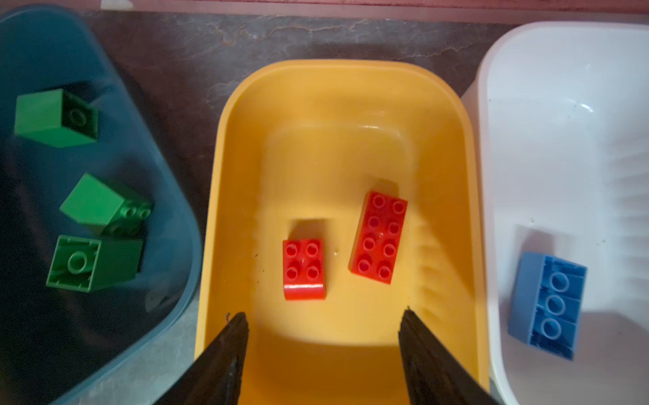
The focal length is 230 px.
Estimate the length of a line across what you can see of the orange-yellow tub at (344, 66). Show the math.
True size ≈ 16.4 cm
Edges: (206, 232), (482, 232)
Apparent size = 482 - 206 = 276 px
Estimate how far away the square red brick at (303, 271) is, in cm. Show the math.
True size ≈ 4.4 cm
Edges: (302, 239), (304, 299)
Apparent size = √((304 - 302)² + (299 - 239)²) = 60 px
Depth = focal length · true size / apparent size = 230 · 4.4 / 60 = 16.9 cm
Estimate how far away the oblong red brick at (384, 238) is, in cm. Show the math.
True size ≈ 3.3 cm
Edges: (358, 232), (399, 242)
Apparent size = √((399 - 358)² + (242 - 232)²) = 42 px
Depth = focal length · true size / apparent size = 230 · 3.3 / 42 = 18.1 cm
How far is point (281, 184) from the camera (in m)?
0.20
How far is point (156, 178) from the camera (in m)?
0.21
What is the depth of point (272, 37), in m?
0.23
